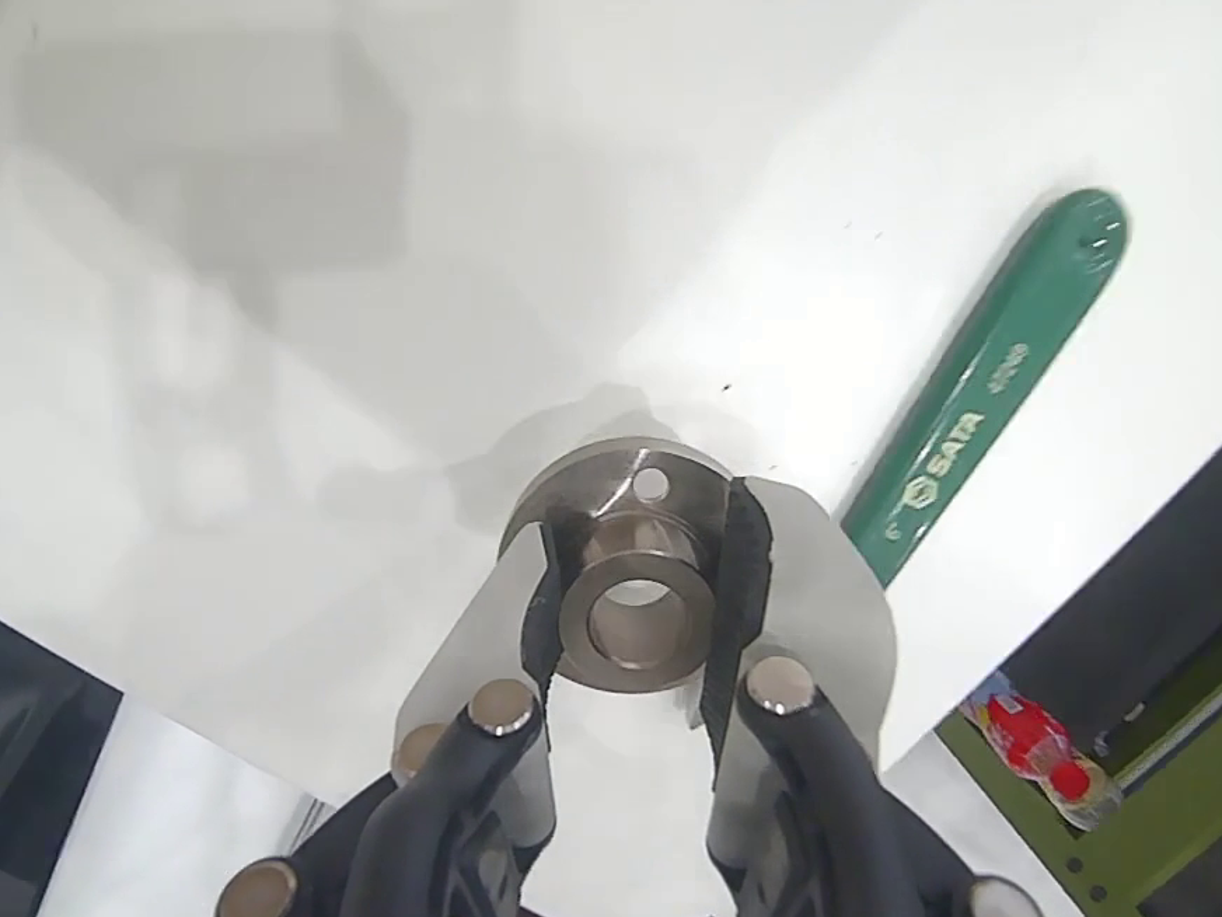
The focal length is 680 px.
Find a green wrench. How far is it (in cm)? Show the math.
Pixel: (995, 354)
Edge pixels: (943, 351), (1021, 406)
Size in the image = sqrt((1021 - 943)^2 + (406 - 351)^2) = 95 px
Real size: about 2.1 cm
Depth = focal length * real size / size in the image = 680 * 2.1 / 95 = 15.0 cm
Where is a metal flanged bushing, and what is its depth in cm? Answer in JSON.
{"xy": [606, 492], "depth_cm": 12.6}
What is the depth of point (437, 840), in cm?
7.0
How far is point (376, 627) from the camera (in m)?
0.169
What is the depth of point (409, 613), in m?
0.169
